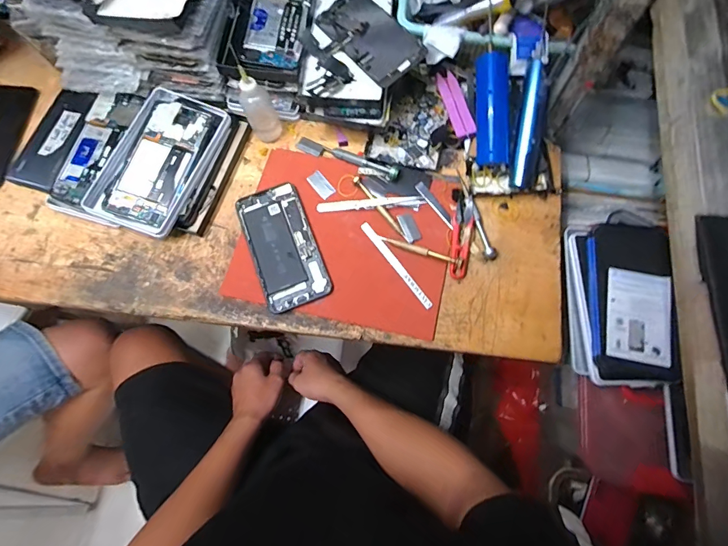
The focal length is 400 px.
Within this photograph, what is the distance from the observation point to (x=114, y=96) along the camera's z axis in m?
0.541

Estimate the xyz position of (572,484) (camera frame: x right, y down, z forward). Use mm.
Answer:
(284, 285, 530)

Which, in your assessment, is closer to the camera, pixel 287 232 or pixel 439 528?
pixel 439 528

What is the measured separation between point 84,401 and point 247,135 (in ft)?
2.450

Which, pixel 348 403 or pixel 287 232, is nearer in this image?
pixel 287 232

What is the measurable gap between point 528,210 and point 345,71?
286 mm

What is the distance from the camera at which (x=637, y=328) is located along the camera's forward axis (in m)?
0.420

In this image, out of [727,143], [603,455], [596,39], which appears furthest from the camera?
[603,455]

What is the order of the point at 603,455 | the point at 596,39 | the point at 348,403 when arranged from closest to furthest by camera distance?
the point at 596,39 < the point at 603,455 < the point at 348,403

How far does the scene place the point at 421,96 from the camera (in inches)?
21.07

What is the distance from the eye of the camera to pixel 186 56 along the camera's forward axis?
1.611ft

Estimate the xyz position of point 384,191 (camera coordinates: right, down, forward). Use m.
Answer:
(0.028, -0.102, 0.500)

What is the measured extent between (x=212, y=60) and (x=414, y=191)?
0.292 m

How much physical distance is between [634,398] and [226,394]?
573 millimetres

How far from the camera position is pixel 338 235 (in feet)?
1.613

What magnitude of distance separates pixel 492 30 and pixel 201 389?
25.95 inches

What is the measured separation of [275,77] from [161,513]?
0.526m

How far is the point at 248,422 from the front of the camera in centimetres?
60.8

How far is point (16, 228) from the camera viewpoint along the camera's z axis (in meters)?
0.526

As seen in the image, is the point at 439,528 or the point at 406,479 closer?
the point at 439,528

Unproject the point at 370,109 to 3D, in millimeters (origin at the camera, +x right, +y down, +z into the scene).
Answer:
(10, -198, 480)

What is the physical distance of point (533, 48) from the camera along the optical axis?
0.461 meters

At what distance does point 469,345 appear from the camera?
0.450 metres
